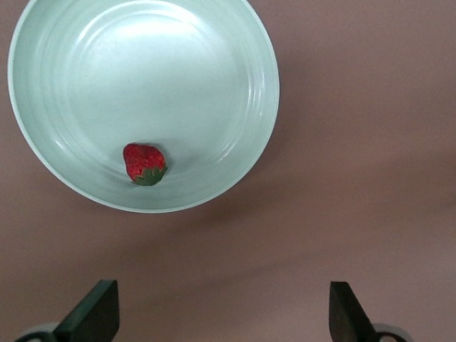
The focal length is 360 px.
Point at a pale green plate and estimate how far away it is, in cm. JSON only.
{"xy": [135, 39], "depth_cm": 27.5}
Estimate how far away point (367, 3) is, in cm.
30.4
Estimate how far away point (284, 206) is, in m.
0.35
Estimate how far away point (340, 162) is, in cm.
34.4
